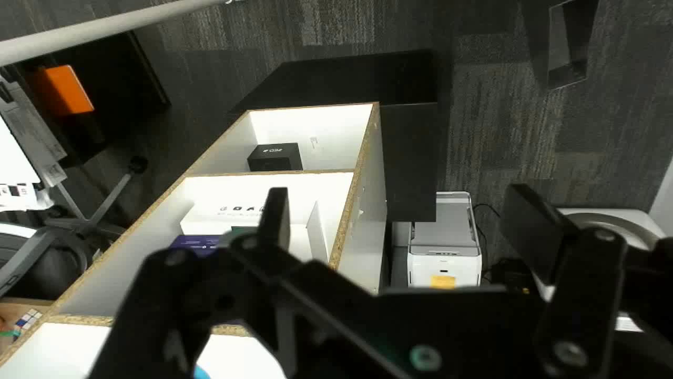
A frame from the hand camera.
In terms of distance to the camera, which is greater: point (x=643, y=288) or point (x=228, y=132)? Use a full sentence.
Answer:
Comparing point (x=228, y=132) and point (x=643, y=288), the more distant object is point (x=228, y=132).
What depth does the camera see point (x=643, y=299) at? Use a full sentence.
Answer:
The camera is separated from point (x=643, y=299) by 10.9cm.
which of point (x=606, y=286) and point (x=72, y=314) does the camera see from farther away
Use a full sentence.
Answer:
Comparing how far point (x=606, y=286) and point (x=72, y=314) are from the camera, the farther is point (x=72, y=314).
How far into the scene is point (x=371, y=186), counting from the camera? Use a full sentence.
Answer:
The camera sees point (x=371, y=186) at a depth of 69.1cm.
What's the distance from my viewpoint to point (x=599, y=310)? Use a full sentence.
Answer:
In camera coordinates, point (x=599, y=310) has a depth of 7.8cm.
